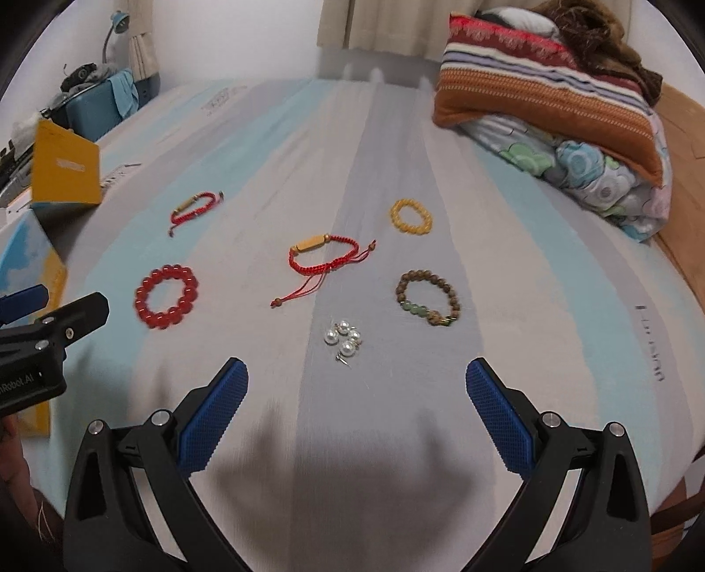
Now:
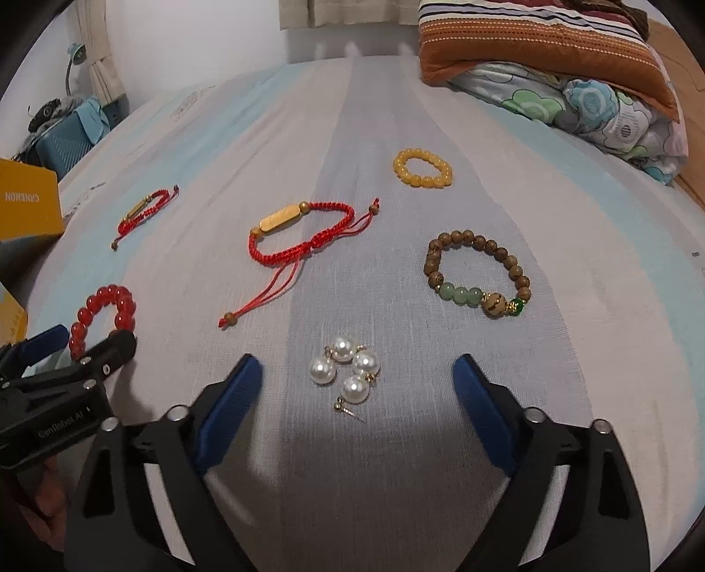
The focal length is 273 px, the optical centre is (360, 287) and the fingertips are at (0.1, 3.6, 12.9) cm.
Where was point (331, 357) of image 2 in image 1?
[337, 330]
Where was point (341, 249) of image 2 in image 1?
[348, 271]
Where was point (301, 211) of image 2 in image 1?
[325, 240]
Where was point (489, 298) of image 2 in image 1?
[430, 313]
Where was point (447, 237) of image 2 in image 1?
[413, 273]
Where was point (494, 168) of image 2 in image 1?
[465, 221]
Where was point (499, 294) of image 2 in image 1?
[437, 312]
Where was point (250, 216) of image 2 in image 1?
[288, 235]
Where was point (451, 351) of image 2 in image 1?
[404, 339]
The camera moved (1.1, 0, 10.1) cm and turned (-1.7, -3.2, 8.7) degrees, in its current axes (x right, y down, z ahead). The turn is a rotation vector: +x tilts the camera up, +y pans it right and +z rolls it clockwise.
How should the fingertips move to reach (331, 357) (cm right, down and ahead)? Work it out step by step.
Same point in image 1: (337, 330)
Lens distortion: small
Corrected for the turn = (337, 330) rotated by (1.7, 3.2, -8.7) degrees = (358, 323)
Shift in y = 323 − 357 = -34 px
Pixels from centre = 323 − 287 = 36 px
Depth = (focal length × move down − pixels from centre × move ahead) / shift = (273 × 0 − 36 × 10.1) / (-34) = (0 − 363.6) / (-34) = -363.6 / (-34) = 10.7 cm
Right of the camera ≈ -1.2 cm
Down from the camera ≈ 2.9 cm
From the fingertips = (right, down, depth) − fingertips = (-1.2, 2.9, 10.7) − (0.1, 3.6, 12.9) = (-1.3, -0.7, -2.2) cm
Between the fingers? maybe
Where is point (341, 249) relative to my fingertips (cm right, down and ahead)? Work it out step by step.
Same point in image 1: (348, 271)
Lens distortion: small
Corrected for the turn = (348, 271) rotated by (1.7, 3.2, -8.7) degrees = (360, 264)
Shift in x = 360 − 341 = 19 px
Pixels from centre = 360 − 360 = 0 px
Depth = (focal length × move right − pixels from centre × move ahead) / shift = (273 × 1.1 − 0 × 10.1) / 19 = (300.3 − 0) / 19 = 300.3 / 19 = 15.8 cm
Right of the camera = (x − centre x) × depth / focal length = (341 − 360) × 15.8 / 273 = -1.1 cm
Down from the camera = (y − centre y) × depth / focal length = (249 − 287) × 15.8 / 273 = -2.2 cm
From the fingertips = (right, down, depth) − fingertips = (-1.1, -2.2, 15.8) − (0.1, 3.6, 12.9) = (-1.2, -5.8, 2.9) cm
Between the fingers? no
